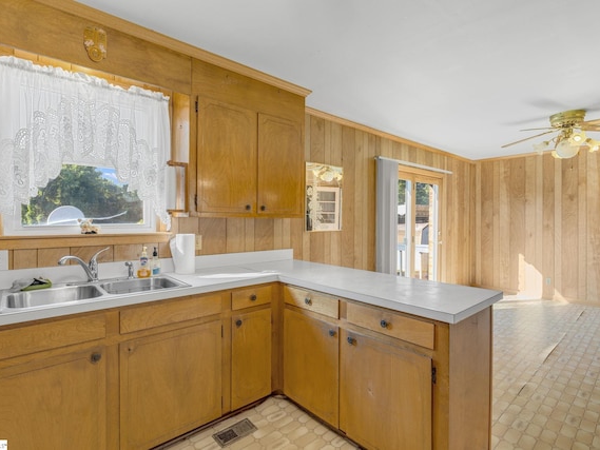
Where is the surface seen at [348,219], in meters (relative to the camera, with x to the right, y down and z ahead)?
(0.55, -0.06, 3.64)

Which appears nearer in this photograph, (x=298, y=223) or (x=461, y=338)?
(x=461, y=338)

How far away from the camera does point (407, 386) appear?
149 cm

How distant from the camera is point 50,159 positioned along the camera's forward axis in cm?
181

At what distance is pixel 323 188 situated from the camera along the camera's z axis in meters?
3.34

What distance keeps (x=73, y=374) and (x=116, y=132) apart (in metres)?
1.31

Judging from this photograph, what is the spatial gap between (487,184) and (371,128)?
10.2ft

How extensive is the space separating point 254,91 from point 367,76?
860 millimetres

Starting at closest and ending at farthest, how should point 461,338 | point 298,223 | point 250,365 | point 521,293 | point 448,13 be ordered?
point 461,338, point 448,13, point 250,365, point 298,223, point 521,293

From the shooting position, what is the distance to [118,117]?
6.58 feet

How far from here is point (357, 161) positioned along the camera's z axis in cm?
375

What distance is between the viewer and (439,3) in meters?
1.64

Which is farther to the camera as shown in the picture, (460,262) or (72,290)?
(460,262)

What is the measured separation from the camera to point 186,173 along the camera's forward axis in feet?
7.20

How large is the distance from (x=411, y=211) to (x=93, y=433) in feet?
13.8

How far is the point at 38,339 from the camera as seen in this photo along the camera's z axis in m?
1.44

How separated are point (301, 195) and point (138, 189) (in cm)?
121

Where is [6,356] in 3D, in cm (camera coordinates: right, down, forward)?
(-117, 53, 137)

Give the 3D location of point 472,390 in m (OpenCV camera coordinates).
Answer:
(0.81, 0.77, 1.49)

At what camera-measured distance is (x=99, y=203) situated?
7.24 feet

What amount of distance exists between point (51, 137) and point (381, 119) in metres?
2.84

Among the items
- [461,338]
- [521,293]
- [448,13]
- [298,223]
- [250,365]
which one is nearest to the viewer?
[461,338]

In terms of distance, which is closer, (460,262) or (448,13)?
(448,13)
